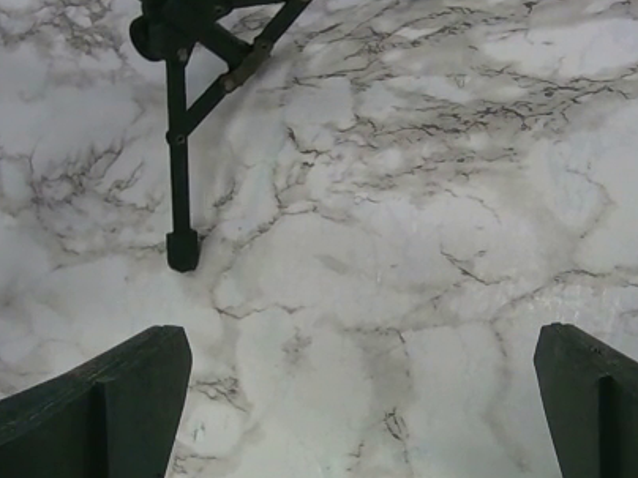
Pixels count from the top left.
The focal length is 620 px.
The tripod near (183,8) lies roughly 21.0 cm from the fingertips.
The separation between the fingertips and the marble near (619,138) measures 14.5 cm.
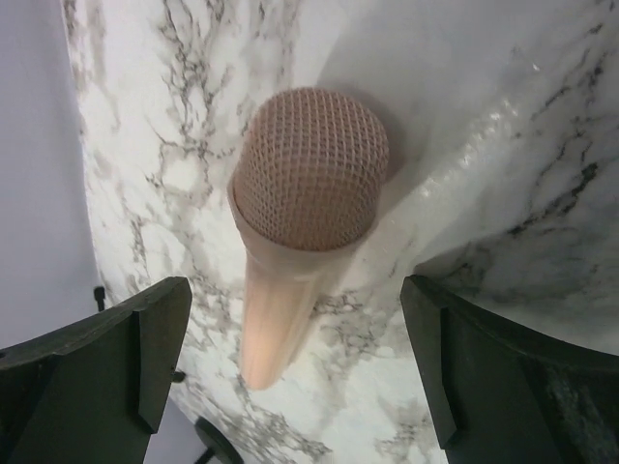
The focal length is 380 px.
The microphone near (306,183) lies roughly 6.2 cm from the fingertips.
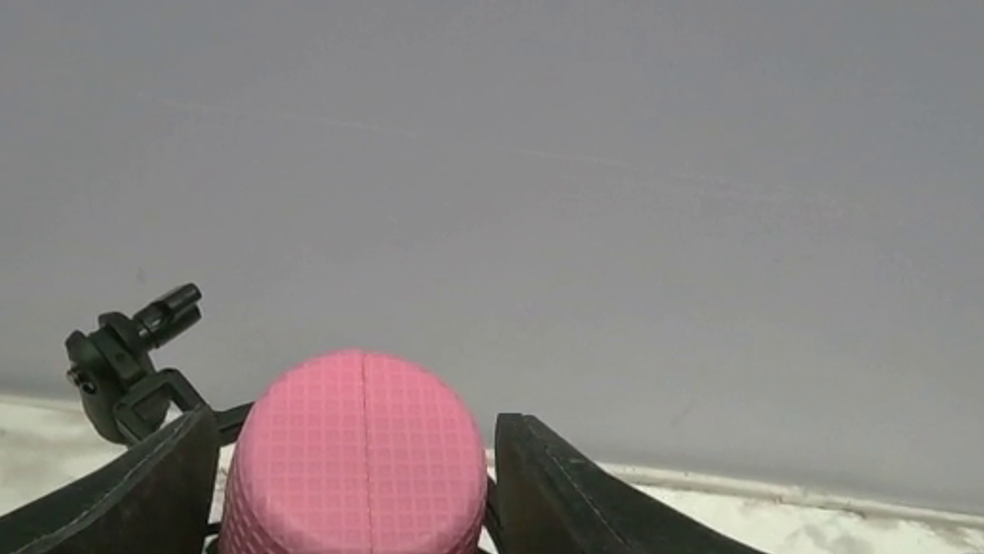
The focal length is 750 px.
The pink microphone near (356,478) lies roughly 4.8 cm from the fingertips.
